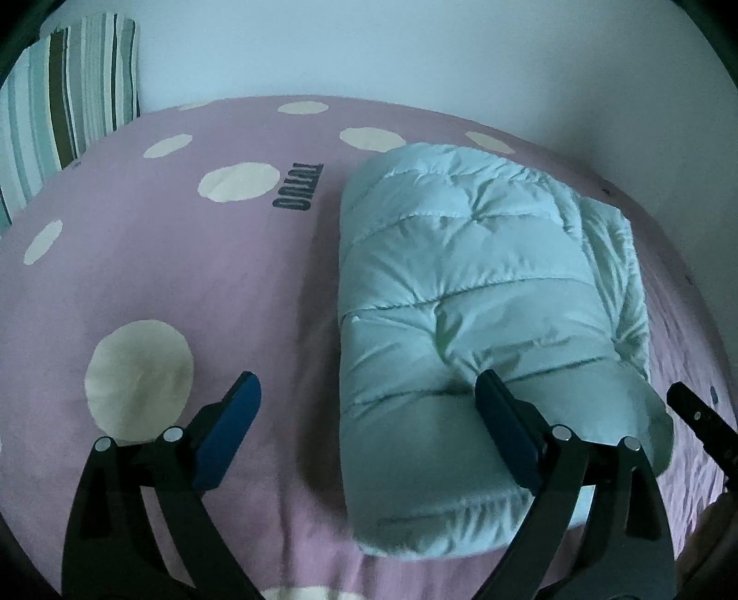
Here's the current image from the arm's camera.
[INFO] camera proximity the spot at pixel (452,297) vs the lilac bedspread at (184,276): The spot at pixel (452,297).
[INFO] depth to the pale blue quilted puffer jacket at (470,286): 12cm.
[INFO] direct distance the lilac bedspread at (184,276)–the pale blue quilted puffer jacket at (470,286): 21cm.
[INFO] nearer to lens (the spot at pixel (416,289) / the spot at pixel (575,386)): The spot at pixel (575,386).
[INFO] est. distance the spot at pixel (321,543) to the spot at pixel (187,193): 36cm.
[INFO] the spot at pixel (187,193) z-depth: 27cm.
